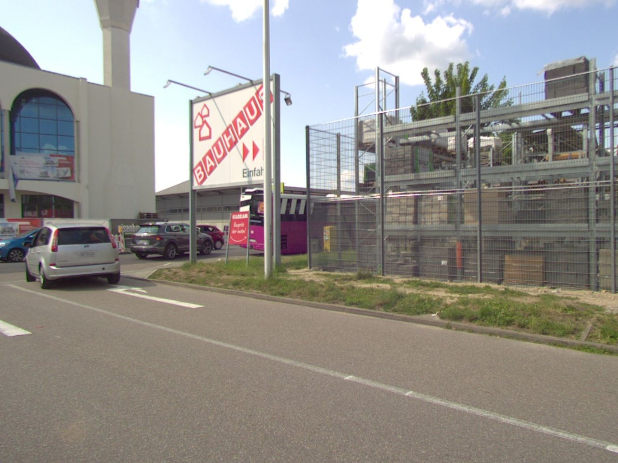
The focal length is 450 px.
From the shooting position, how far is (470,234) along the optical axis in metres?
10.1

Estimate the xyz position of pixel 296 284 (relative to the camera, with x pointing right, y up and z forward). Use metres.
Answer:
(-0.28, -1.18, 10.25)

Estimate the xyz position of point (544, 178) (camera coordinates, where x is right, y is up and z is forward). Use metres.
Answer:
(5.46, 1.21, 10.15)

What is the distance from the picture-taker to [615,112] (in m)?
7.82

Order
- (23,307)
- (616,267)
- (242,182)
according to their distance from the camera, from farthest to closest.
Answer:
(242,182), (23,307), (616,267)

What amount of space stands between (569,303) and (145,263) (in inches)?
672

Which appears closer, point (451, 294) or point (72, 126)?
point (451, 294)

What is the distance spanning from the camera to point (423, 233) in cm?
1085

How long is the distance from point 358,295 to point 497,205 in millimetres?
3745

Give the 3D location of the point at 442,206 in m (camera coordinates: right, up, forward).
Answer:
(3.19, 0.56, 10.56)

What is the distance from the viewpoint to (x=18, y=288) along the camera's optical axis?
11.7 meters

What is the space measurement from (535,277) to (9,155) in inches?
1267

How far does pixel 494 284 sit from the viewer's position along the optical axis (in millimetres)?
9484

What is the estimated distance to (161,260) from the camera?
2027cm

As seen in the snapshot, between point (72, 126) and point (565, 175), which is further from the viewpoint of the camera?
point (72, 126)

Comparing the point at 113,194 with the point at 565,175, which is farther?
the point at 113,194

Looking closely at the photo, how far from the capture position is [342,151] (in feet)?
46.2

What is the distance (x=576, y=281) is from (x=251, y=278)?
752cm

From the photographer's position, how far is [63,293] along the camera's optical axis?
1075 cm

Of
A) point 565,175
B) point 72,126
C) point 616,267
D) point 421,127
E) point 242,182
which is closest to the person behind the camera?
point 616,267

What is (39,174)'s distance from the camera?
32297 millimetres

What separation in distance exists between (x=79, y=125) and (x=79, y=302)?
27714 millimetres

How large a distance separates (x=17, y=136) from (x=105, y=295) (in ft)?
89.3
